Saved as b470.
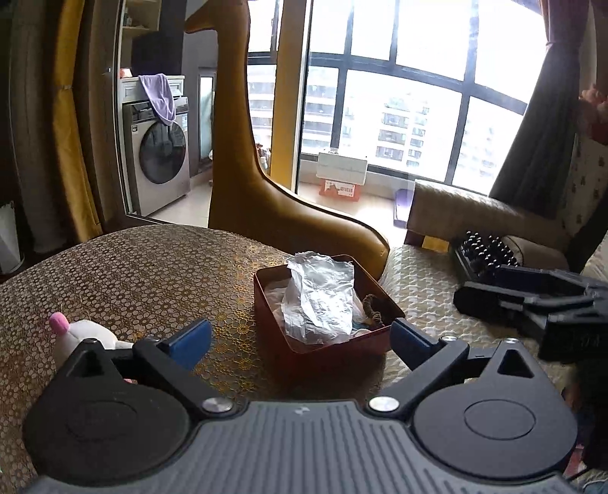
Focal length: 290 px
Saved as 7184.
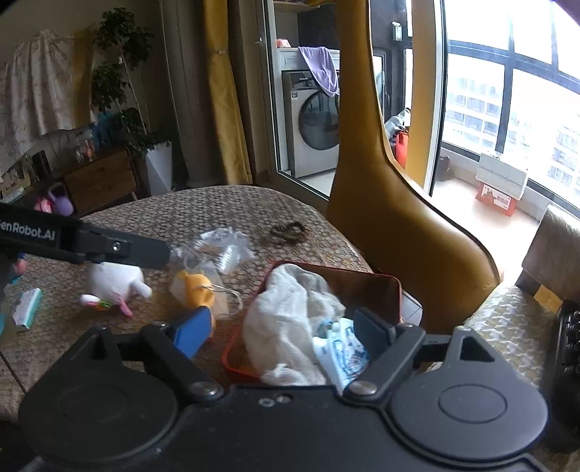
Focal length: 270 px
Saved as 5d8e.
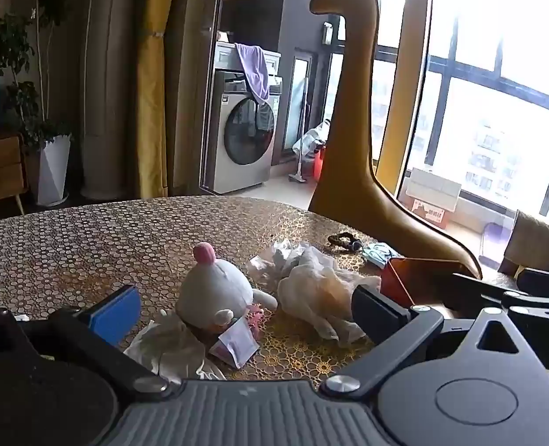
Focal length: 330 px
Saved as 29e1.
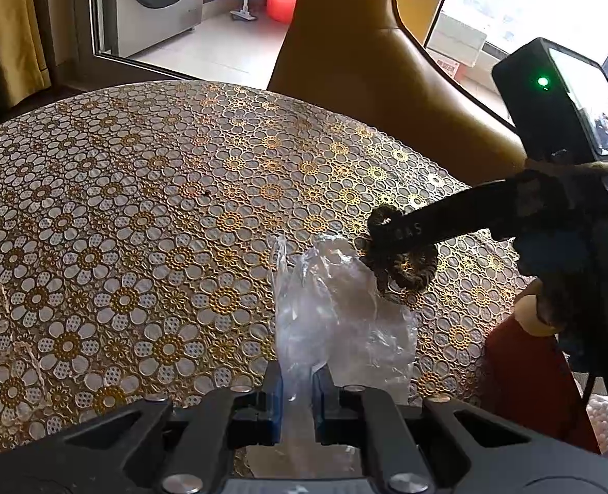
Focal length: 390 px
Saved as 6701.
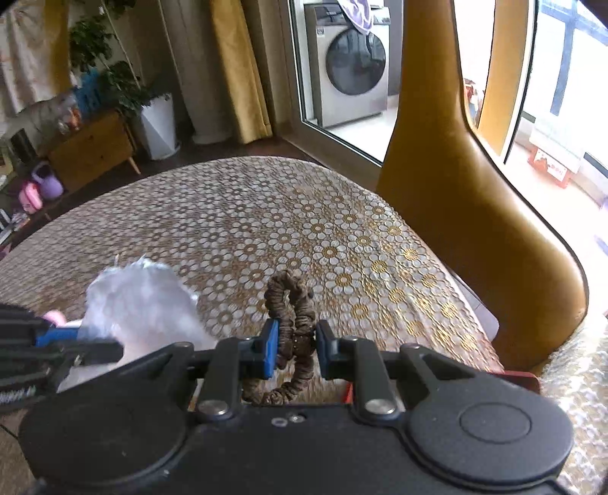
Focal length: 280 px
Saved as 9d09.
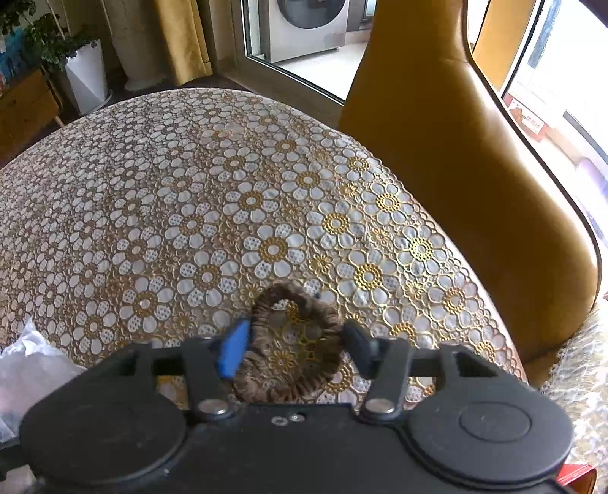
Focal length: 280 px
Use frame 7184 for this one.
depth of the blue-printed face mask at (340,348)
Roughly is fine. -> It's roughly 26 centimeters from the lens.
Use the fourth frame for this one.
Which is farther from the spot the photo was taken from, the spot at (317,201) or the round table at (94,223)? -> That's the spot at (317,201).
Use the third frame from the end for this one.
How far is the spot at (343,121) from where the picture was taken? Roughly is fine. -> 39 centimeters, roughly.
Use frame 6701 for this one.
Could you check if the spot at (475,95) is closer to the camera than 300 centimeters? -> yes
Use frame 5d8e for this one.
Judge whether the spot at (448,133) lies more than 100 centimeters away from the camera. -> yes
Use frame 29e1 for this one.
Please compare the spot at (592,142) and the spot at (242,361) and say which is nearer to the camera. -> The spot at (592,142) sits closer.
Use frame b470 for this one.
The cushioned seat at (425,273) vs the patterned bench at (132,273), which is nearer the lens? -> The patterned bench, I think.
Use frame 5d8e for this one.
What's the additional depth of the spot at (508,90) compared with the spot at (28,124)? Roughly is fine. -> The spot at (508,90) is farther by 57 centimeters.
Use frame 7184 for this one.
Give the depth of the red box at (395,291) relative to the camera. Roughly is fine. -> Depth: 32 centimeters.
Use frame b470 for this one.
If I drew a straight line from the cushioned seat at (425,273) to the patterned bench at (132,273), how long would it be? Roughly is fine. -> That's roughly 66 centimeters.
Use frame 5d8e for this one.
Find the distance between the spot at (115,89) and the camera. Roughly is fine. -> I'd estimate 148 centimeters.
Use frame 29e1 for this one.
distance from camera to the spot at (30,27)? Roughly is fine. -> 89 centimeters or so.
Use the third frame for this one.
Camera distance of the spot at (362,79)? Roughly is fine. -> It's about 90 centimeters away.
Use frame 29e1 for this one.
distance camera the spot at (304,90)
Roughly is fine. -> Roughly 65 centimeters from the viewpoint.
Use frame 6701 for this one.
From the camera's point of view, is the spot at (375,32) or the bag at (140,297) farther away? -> The spot at (375,32) sits farther back.
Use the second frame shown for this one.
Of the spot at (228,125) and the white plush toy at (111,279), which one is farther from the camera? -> It's the spot at (228,125).
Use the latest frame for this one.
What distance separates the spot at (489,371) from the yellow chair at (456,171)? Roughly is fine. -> My estimate is 39 centimeters.
